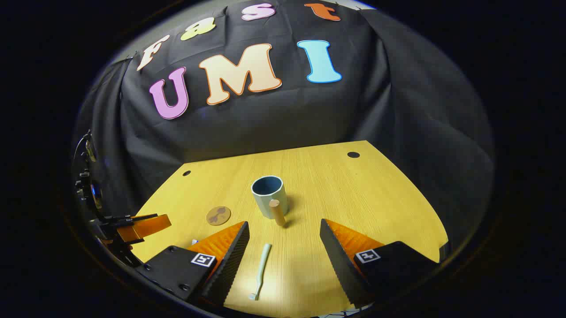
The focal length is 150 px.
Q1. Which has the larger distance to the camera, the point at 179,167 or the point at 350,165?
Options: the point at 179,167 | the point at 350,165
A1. the point at 179,167

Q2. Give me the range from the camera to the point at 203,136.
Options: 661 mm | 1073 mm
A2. 661 mm

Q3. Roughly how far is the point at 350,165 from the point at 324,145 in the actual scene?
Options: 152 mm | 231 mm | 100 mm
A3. 231 mm

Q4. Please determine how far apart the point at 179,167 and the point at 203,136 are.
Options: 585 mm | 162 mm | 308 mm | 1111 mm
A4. 308 mm

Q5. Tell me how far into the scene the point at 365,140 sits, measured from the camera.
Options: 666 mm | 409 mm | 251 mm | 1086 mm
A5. 666 mm

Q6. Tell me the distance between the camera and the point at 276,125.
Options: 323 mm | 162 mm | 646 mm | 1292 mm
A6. 646 mm

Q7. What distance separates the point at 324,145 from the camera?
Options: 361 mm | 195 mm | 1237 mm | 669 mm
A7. 669 mm

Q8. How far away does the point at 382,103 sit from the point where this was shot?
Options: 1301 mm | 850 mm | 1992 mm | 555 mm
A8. 555 mm

